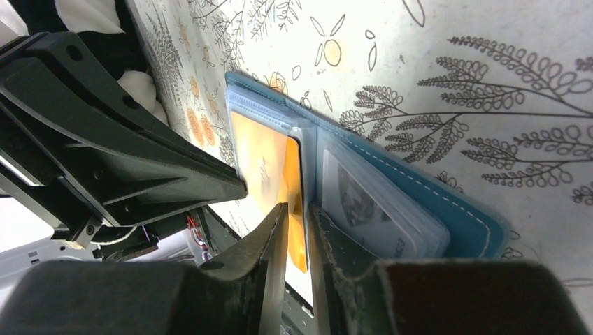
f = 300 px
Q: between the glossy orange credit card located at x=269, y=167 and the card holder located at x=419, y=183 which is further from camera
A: the glossy orange credit card
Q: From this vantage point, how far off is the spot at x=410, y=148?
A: ~9.4cm
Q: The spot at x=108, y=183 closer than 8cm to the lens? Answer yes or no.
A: no
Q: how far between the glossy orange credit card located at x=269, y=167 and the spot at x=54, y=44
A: ~11.4cm
